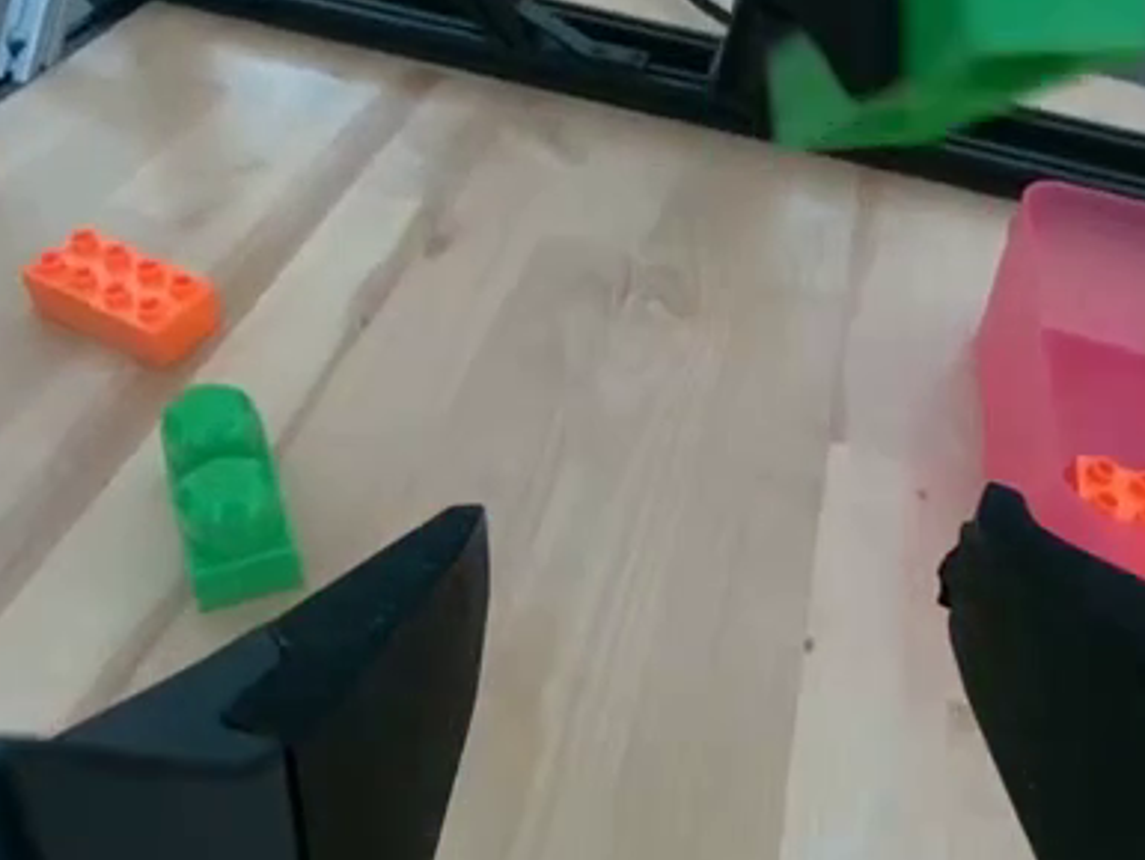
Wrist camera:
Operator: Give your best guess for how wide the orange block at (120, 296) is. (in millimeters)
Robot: Roughly 35 mm.
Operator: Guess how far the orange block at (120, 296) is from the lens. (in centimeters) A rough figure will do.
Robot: Roughly 34 cm.
